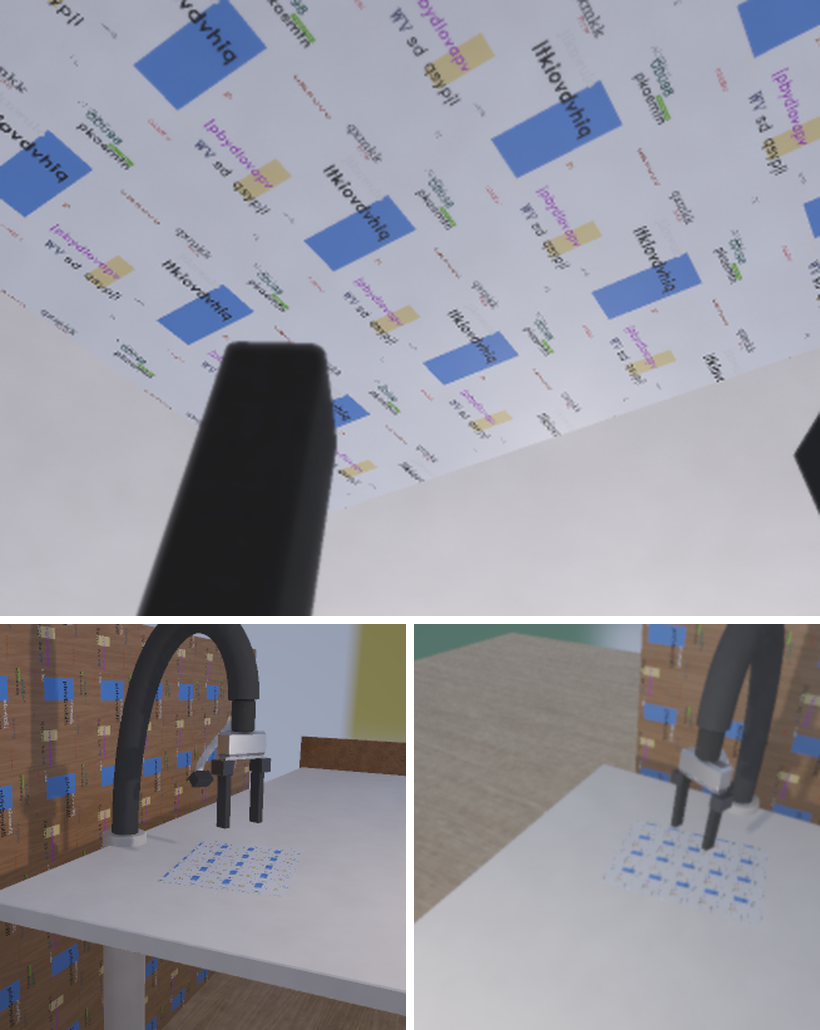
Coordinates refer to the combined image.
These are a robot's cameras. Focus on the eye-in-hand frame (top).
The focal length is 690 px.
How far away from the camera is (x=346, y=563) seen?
0.979ft

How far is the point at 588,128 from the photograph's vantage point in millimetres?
151

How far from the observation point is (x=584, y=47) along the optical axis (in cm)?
13.8

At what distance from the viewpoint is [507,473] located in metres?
0.246

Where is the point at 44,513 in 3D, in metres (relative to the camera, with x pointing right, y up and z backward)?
(-0.144, -0.081, -0.279)

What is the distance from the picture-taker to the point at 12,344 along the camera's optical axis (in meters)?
0.210

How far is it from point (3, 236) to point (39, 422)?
0.081m

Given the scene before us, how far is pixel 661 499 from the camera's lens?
0.833 feet

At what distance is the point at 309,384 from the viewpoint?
3.38 inches

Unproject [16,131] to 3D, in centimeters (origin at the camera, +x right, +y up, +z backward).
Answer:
(-8.8, 3.9, -15.9)

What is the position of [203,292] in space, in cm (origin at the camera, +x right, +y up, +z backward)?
(-5.6, 0.4, -19.1)

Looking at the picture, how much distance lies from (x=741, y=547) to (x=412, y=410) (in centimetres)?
15.7

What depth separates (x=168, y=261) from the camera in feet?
0.604

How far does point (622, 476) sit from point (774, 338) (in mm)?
78

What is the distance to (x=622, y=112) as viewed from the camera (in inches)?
5.81
